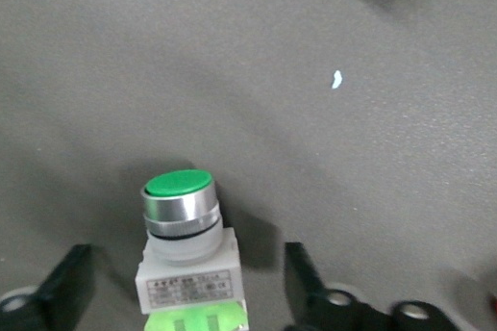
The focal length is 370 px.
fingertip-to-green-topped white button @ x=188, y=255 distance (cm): 4.1
